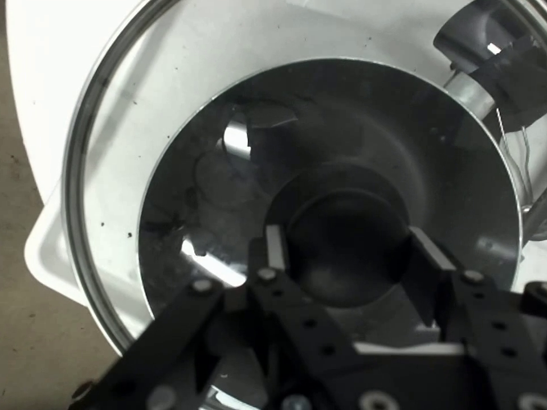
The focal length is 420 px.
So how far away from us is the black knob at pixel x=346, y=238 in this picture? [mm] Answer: ~150 millimetres.
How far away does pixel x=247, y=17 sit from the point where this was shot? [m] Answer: ~0.339 metres.
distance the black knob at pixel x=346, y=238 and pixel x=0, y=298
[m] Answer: ~1.297 metres.
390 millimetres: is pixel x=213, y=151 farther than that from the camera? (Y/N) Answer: N.
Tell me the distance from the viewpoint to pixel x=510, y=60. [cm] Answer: ~23.9 centimetres.
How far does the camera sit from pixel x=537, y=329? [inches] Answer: ~4.6 inches.
